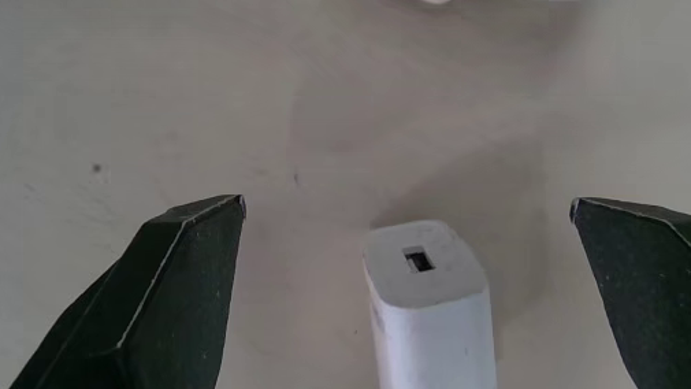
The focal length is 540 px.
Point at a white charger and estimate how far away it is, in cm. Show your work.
Position in the image: (426, 278)
Edge pixels: (377, 356), (493, 341)
Size in pixels = √((493 − 377)² + (356 − 341)²) = 117 px
Physical size ≈ 2.3 cm
Distance = focal length × physical size / size in pixels = 540 × 2.3 / 117 = 10.6 cm
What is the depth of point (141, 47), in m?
0.112
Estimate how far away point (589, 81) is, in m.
0.133
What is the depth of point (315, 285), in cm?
13.0
